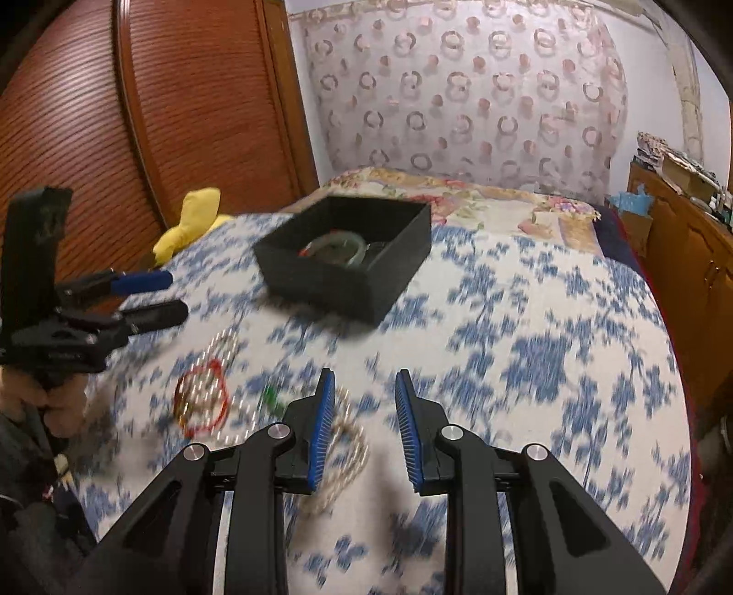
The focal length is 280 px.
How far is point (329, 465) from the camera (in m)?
0.147
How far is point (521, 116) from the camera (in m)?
1.328
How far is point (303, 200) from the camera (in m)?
1.220
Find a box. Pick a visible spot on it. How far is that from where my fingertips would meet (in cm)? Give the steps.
Where the fingertips would meet: at (367, 386), depth ~ 12.9 cm
Box: at (348, 275), depth ~ 19.7 cm
Ahead = object depth - fingertip depth = 19.7 - 12.9 = 6.8 cm
Right of the fingertips ~ -1.3 cm
Down from the fingertips ~ -6.0 cm
Straight-line distance = sqrt(ahead**2 + right**2 + down**2) = sqrt(6.8**2 + (-1.3)**2 + (-6.0)**2) = 9.2 cm
